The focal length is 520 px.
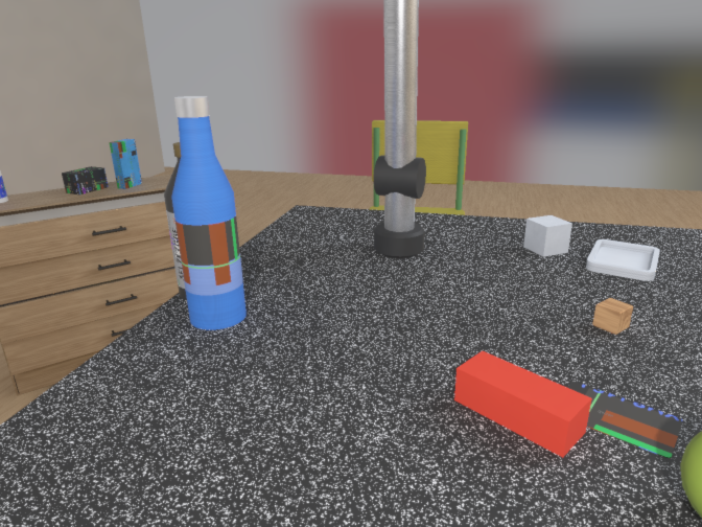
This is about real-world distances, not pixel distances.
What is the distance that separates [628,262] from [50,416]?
0.68 metres

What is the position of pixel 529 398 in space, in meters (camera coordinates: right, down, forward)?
(0.132, 0.099, 0.379)

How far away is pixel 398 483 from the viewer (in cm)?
34.8

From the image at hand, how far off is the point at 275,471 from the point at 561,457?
7.97 inches

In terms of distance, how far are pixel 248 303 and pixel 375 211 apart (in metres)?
0.41

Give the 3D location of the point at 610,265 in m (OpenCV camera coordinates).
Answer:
(0.337, 0.002, 0.665)

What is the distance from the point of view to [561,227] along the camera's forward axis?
72.2cm

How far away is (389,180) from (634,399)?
0.40m

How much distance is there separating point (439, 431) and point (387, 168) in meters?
0.40

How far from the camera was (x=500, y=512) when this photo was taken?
324 millimetres

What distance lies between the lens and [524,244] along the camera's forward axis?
0.76 m

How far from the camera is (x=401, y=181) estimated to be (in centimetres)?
69.6

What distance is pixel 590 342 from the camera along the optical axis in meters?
0.51

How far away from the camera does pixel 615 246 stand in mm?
745

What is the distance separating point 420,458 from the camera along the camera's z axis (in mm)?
369

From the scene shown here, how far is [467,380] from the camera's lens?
414 mm

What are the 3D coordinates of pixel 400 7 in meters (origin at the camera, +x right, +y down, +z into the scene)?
(0.060, -0.304, 0.617)
